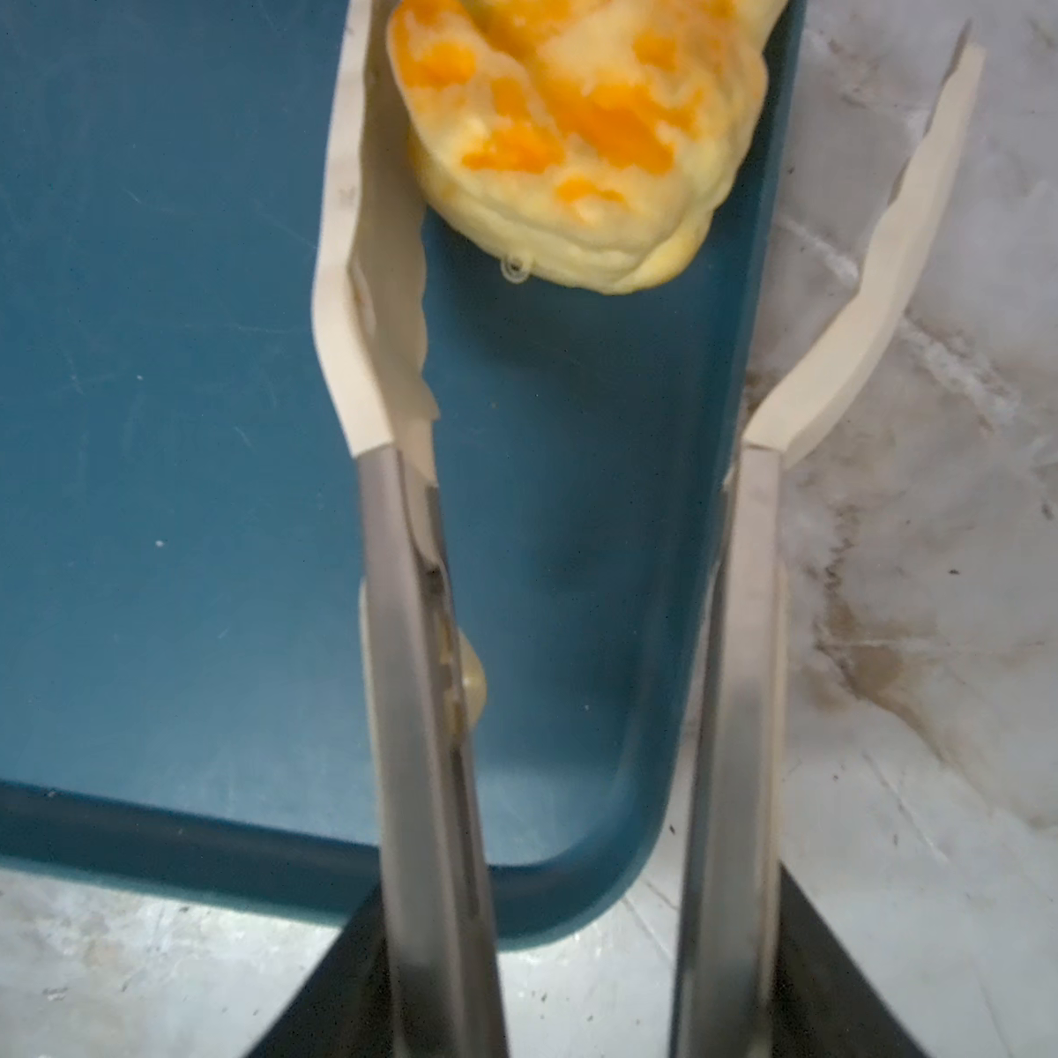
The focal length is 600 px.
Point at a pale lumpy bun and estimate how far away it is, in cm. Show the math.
Position in the image: (583, 108)
Endpoints: (412, 146), (748, 146)
Span in pixels = 748 - 412 = 336 px
Real span: about 5.5 cm
Depth = focal length * real span / span in pixels = 600 * 5.5 / 336 = 9.8 cm
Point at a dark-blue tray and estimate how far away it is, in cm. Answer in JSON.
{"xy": [60, 670], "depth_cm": 13.0}
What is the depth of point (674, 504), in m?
0.131
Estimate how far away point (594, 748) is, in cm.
13.3
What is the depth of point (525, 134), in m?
0.088
